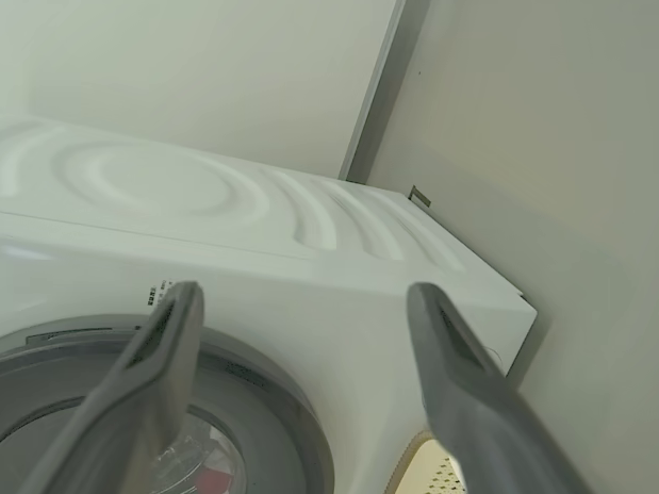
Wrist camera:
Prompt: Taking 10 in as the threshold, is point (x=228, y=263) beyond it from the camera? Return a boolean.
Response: True

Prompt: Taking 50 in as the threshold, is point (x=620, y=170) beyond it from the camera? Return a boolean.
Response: False

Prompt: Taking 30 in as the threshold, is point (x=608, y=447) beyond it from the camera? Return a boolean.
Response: False

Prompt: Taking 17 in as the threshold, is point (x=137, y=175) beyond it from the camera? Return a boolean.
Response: True

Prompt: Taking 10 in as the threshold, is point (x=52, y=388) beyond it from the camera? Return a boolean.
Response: True

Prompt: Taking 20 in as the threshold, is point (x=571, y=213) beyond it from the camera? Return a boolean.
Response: True

